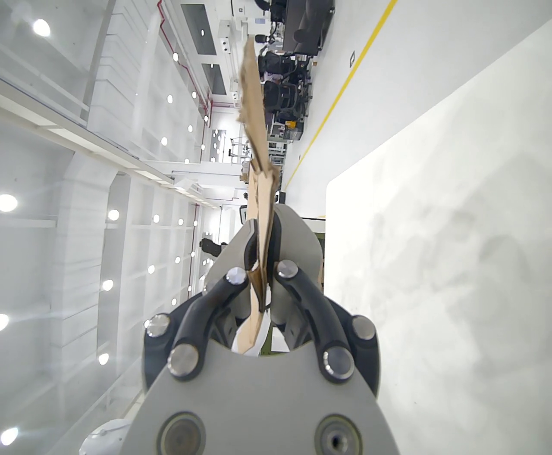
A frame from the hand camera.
Ranking pixel (144, 129) and pixel (325, 103) by depth, the farther comes out as pixel (144, 129).
Measured from the camera, the farther of pixel (70, 184) and pixel (126, 130) is pixel (126, 130).
The direct distance between pixel (96, 151) and pixel (57, 318) works out to 3.19 metres.
